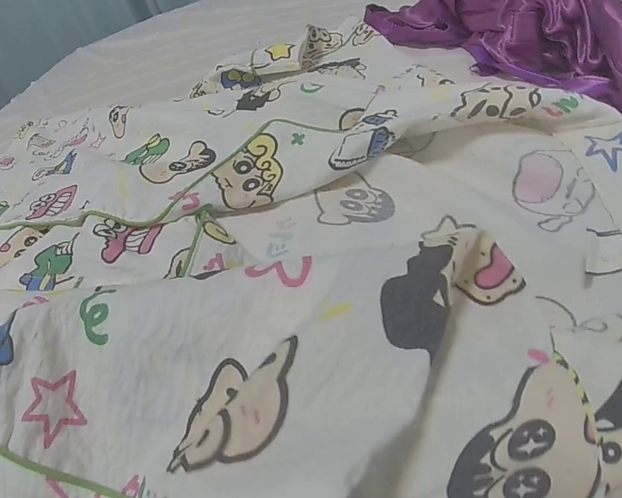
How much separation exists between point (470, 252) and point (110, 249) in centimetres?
16.6

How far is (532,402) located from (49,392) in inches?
5.70

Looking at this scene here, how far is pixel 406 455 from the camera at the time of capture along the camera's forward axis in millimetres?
91

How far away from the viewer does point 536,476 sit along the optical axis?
8.1 centimetres

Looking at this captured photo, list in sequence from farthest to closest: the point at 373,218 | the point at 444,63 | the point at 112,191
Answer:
1. the point at 444,63
2. the point at 112,191
3. the point at 373,218

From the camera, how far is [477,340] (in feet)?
0.332

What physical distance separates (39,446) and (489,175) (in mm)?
222

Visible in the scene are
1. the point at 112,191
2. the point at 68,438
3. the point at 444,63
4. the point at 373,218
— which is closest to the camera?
the point at 68,438

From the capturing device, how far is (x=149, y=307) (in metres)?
0.119

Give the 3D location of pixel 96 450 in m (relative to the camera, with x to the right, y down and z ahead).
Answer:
(-0.068, 0.064, 0.100)

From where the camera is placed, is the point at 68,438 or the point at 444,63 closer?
the point at 68,438

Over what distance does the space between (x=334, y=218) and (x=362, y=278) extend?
0.056 m

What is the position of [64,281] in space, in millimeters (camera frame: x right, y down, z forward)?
(-132, 11, 182)

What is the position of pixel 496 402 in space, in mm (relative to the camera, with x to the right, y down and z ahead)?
(48, 34, 90)

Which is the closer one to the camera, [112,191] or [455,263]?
[455,263]

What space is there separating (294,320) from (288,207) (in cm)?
8.9

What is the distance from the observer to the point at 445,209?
0.179 metres

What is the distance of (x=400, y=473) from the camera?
90 millimetres

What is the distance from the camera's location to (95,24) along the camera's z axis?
1.398m

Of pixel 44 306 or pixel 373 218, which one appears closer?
pixel 44 306

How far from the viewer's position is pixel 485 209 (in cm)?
17.4

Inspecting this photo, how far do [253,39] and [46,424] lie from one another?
0.512 m

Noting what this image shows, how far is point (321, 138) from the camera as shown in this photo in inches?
8.53
